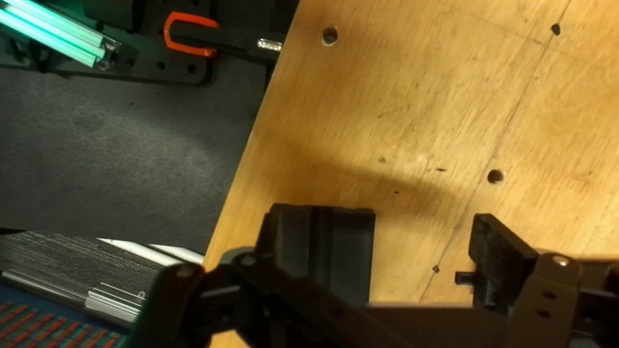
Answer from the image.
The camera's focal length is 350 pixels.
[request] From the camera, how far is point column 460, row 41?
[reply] Its depth is about 8.1 in.
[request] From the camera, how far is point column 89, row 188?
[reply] Its depth is about 12.4 in.
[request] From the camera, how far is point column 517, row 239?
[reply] Its depth is about 5.2 in.
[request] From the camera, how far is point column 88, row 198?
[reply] Its depth is about 12.4 in.
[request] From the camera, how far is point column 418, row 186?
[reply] Its depth is about 8.6 in.
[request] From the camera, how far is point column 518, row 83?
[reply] Its depth is about 8.2 in.
